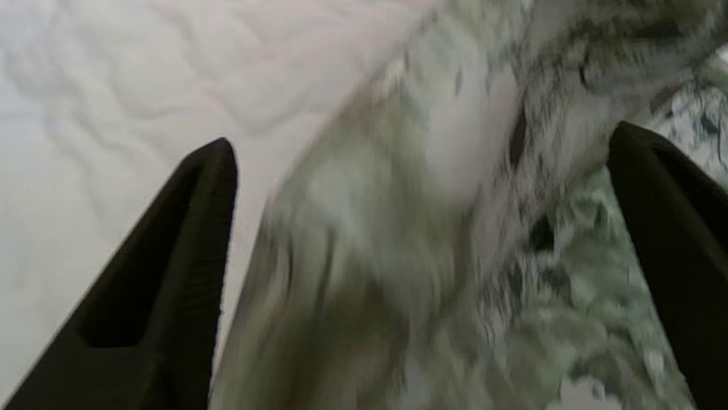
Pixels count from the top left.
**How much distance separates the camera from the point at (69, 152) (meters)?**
approx. 0.502 meters

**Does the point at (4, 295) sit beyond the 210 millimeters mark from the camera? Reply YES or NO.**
YES

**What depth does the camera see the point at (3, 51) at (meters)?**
approx. 0.537 meters

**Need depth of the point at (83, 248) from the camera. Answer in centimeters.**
approx. 47.7 centimeters

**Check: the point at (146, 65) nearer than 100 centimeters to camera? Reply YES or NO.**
YES

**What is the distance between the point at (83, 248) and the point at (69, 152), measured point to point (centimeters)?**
approx. 8.3 centimeters

